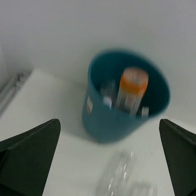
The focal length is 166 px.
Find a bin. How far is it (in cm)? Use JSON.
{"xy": [101, 123], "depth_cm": 47.7}
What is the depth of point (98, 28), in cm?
51.1
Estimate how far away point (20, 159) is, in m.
0.09
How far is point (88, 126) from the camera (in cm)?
56.9
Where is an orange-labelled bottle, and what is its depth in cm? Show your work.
Location: (132, 89)
Edge pixels: (119, 88), (143, 94)
Apparent size = √((143 - 119)² + (94 - 88)²) = 25 px
Actual size ≈ 6.6 cm
Depth = focal length × actual size / apparent size = 166 × 6.6 / 25 = 43.8 cm
